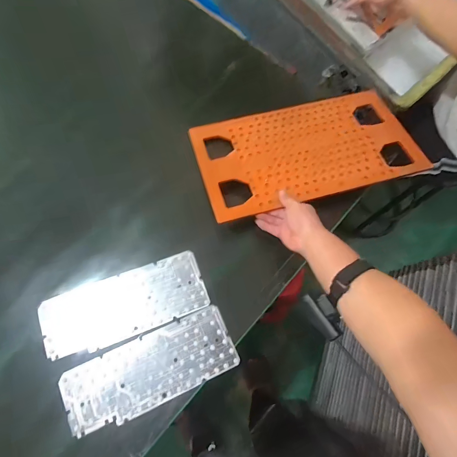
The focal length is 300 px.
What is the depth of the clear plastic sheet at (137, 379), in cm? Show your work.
Endpoints: (65, 410), (228, 334)
Real size ≈ 30.6 cm
Apparent size = √((228 - 65)² + (410 - 334)²) = 180 px
Distance from the camera = focal length × real size / apparent size = 300 × 30.6 / 180 = 51.0 cm
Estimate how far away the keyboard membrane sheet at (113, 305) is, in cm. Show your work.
Endpoints: (42, 337), (201, 277)
Real size ≈ 30.6 cm
Apparent size = √((201 - 42)² + (337 - 277)²) = 170 px
Distance from the camera = focal length × real size / apparent size = 300 × 30.6 / 170 = 54.0 cm
